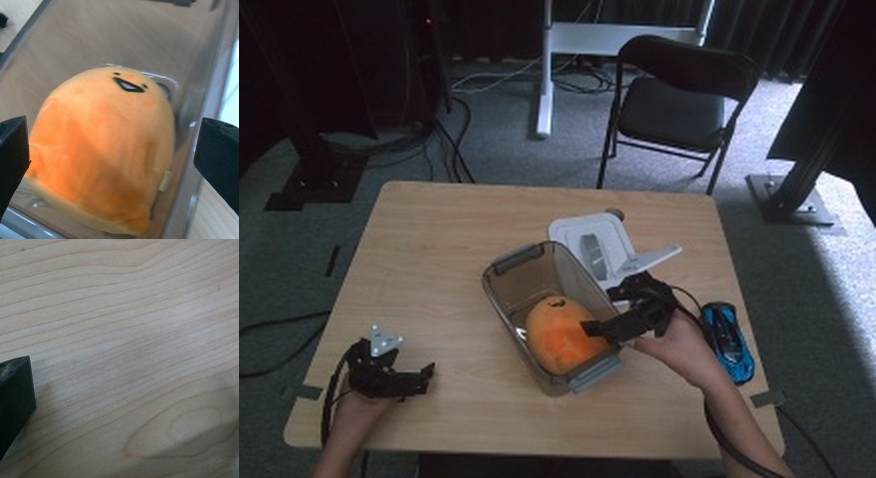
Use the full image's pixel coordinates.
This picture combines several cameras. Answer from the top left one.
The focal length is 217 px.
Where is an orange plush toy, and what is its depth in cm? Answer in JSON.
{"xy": [103, 153], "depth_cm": 14.6}
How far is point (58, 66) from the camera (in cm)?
33.4
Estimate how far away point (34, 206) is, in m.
0.240
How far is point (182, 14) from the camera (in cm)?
33.8
